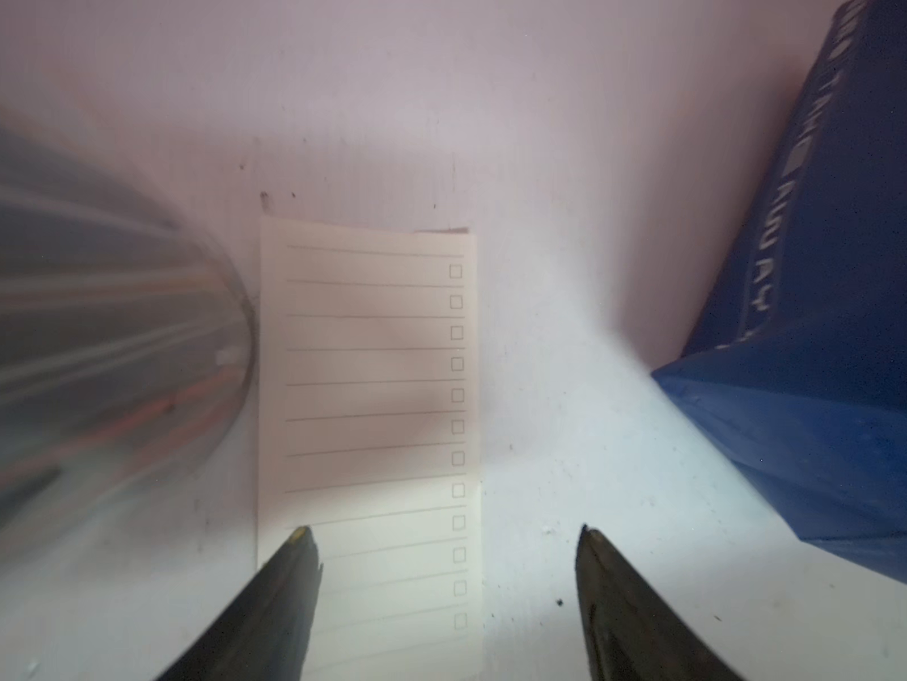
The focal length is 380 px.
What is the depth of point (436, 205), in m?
0.134
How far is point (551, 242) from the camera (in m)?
0.146
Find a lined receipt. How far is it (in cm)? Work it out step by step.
Location: (368, 384)
Opposite edges: (258, 448), (480, 448)
Size in the image = 480 - 258 = 222 px
Actual size ≈ 7.1 cm
Distance = focal length × actual size / size in the image = 380 × 7.1 / 222 = 12.2 cm
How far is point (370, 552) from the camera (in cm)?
12.2
